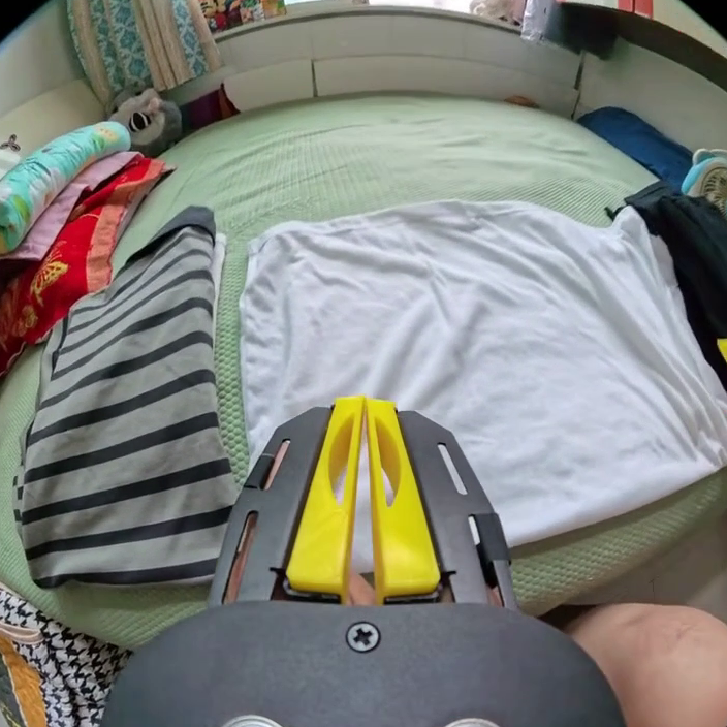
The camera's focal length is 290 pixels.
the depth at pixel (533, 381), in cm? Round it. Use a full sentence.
The distance from the camera to pixel (533, 381) is 26 centimeters.
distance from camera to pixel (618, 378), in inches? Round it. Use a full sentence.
The estimated depth of pixel (618, 378) from the camera is 10 inches.
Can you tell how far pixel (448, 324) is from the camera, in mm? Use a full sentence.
Pixel (448, 324) sits 295 millimeters from the camera.
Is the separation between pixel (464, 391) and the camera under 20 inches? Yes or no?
Yes
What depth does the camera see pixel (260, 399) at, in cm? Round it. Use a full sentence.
From the viewpoint of this photo, pixel (260, 399) is 26 centimeters away.
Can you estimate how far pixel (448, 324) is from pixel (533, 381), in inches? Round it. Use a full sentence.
The Euclidean distance from pixel (533, 381) to pixel (448, 324) measures 4 inches.
